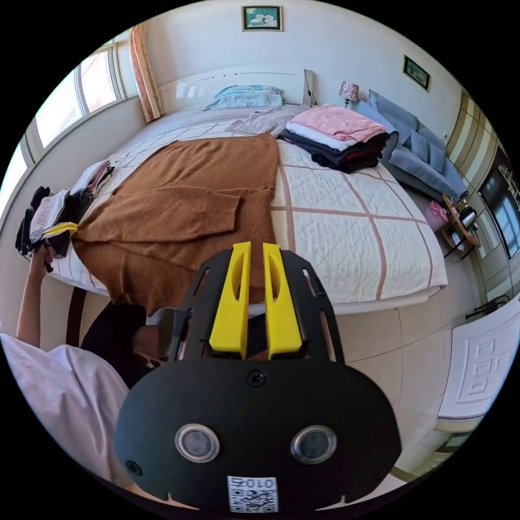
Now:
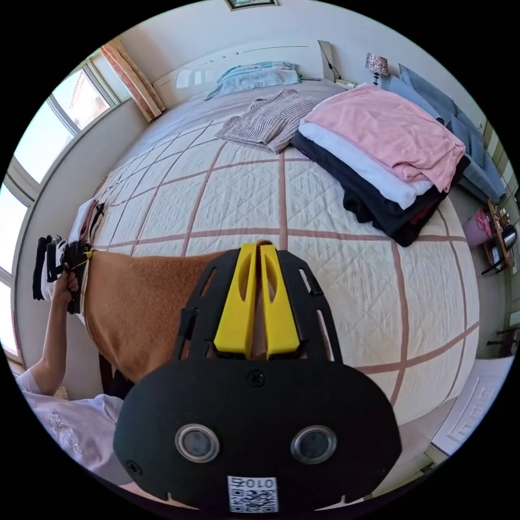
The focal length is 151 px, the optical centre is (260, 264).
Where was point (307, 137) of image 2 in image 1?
[290, 130]
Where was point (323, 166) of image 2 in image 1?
[298, 144]
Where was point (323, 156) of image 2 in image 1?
[298, 139]
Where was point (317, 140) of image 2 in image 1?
[295, 131]
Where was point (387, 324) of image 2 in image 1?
[347, 196]
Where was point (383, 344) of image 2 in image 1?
[349, 203]
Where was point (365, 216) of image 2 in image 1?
[324, 161]
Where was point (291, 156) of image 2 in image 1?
[280, 141]
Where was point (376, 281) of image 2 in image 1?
[334, 182]
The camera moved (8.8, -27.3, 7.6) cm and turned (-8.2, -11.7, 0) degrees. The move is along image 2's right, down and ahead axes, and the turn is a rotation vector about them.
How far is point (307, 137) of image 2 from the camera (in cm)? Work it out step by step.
In image 1: (290, 130)
Lens distortion: too large to triangulate
Depth ≈ 22.7 cm
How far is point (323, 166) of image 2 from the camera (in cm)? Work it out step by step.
In image 1: (298, 144)
Lens distortion: too large to triangulate
Depth ≈ 24.0 cm
